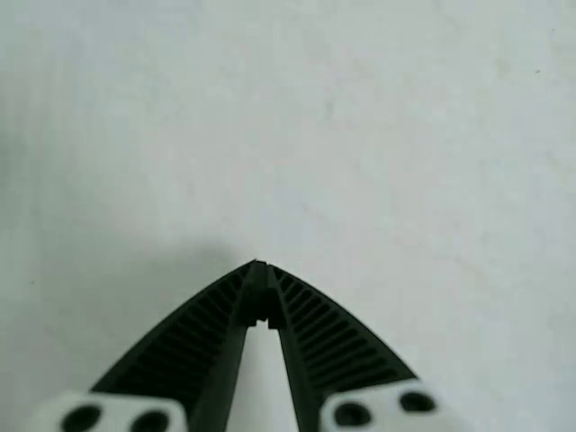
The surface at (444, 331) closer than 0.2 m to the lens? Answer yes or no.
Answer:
yes
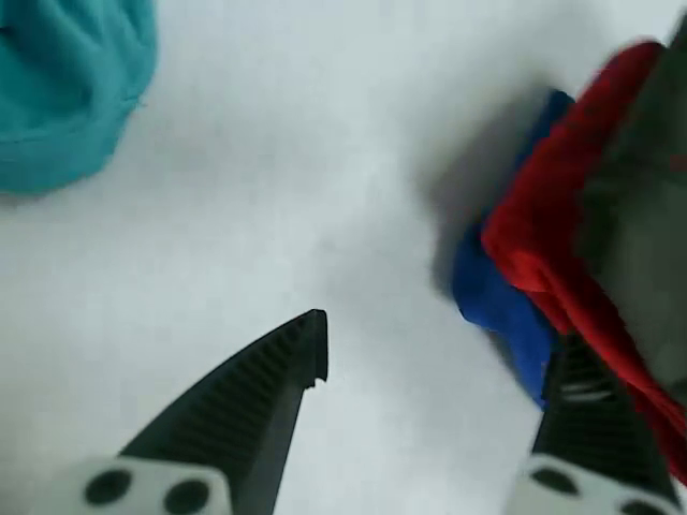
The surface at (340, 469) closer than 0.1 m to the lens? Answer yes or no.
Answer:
no
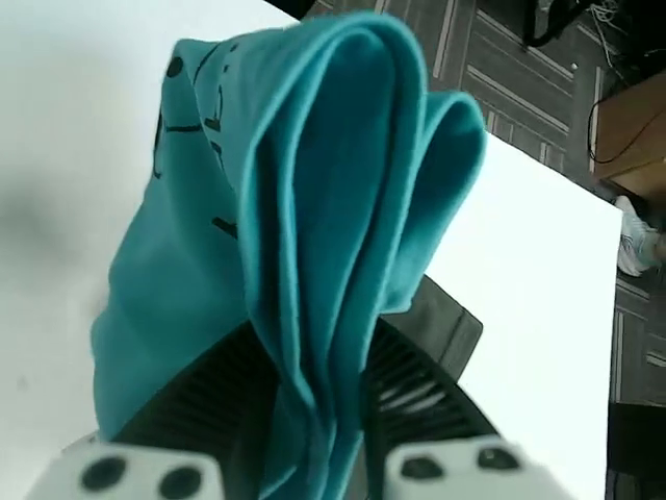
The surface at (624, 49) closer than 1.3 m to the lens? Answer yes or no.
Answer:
no
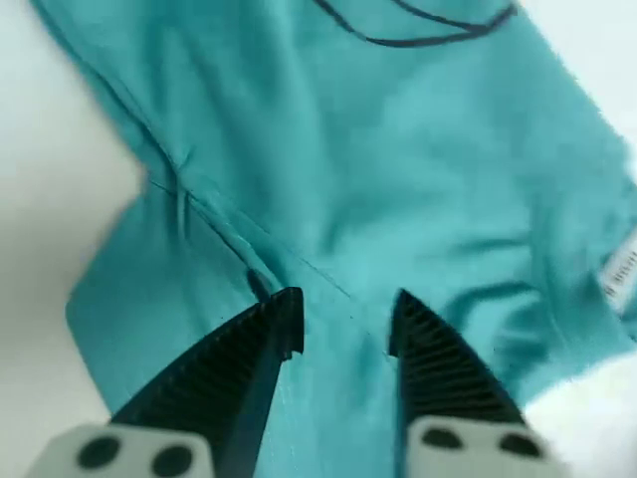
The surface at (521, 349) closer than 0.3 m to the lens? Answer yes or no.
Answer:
yes
